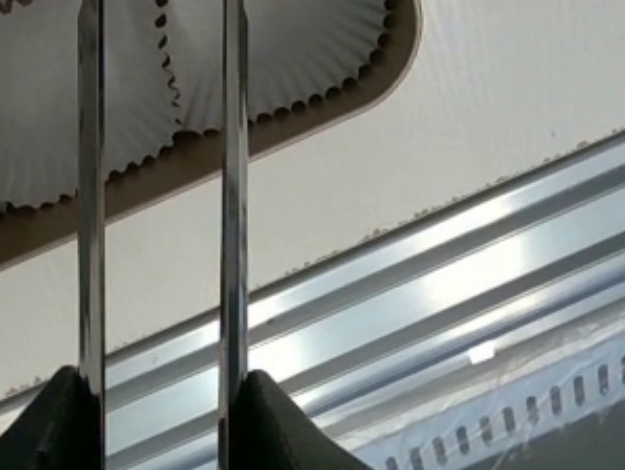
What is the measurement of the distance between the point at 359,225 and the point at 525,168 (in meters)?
0.064

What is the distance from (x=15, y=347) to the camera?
10.90 inches

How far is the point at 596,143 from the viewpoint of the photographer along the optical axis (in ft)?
1.055

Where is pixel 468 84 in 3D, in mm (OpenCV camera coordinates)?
(51, -50, 292)

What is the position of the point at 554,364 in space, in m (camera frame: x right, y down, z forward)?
(0.101, 0.055, 0.365)

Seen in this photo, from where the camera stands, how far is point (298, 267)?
30.2 cm

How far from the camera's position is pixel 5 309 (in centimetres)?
26.9

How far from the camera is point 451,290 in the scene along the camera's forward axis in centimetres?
33.0

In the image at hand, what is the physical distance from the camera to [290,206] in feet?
0.949

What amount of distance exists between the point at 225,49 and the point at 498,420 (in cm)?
21.4

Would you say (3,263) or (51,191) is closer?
(3,263)

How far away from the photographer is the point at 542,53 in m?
0.296

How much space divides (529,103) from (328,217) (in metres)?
0.079

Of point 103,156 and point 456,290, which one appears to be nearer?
point 103,156

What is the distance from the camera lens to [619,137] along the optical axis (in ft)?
1.062

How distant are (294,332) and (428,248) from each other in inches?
2.31

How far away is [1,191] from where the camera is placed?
0.725ft

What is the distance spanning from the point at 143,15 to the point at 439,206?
0.451 ft

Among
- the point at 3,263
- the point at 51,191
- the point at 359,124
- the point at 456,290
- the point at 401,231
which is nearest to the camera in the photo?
the point at 3,263

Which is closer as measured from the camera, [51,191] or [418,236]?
[51,191]

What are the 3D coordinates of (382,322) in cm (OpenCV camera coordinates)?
(2.6, 3.4, 32.6)

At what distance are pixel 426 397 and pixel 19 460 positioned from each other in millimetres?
272

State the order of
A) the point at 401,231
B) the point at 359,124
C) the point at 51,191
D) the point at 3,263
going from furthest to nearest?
the point at 401,231
the point at 359,124
the point at 51,191
the point at 3,263
